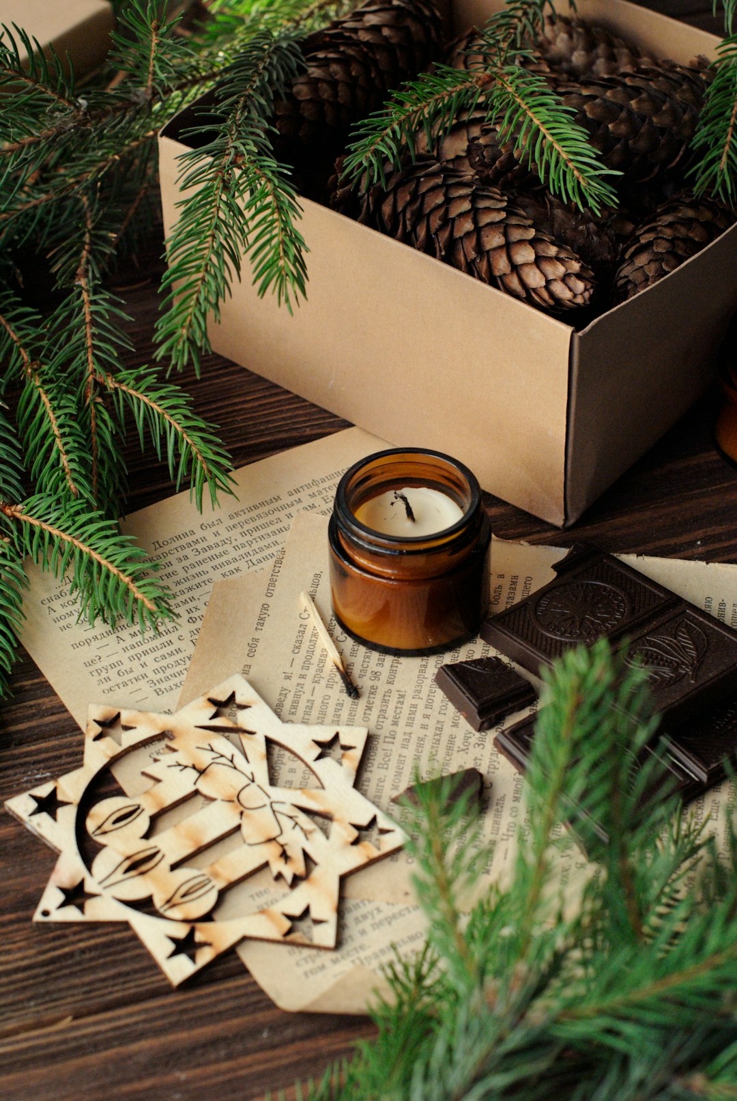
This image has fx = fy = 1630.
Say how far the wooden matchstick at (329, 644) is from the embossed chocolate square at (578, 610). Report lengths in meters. ~0.091 meters
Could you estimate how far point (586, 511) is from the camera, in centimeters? ~64.0 centimeters
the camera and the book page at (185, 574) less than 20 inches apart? no
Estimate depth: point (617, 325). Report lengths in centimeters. ~58.2 centimeters
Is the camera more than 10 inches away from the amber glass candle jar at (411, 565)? yes
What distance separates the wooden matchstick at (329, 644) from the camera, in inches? ~23.4 inches
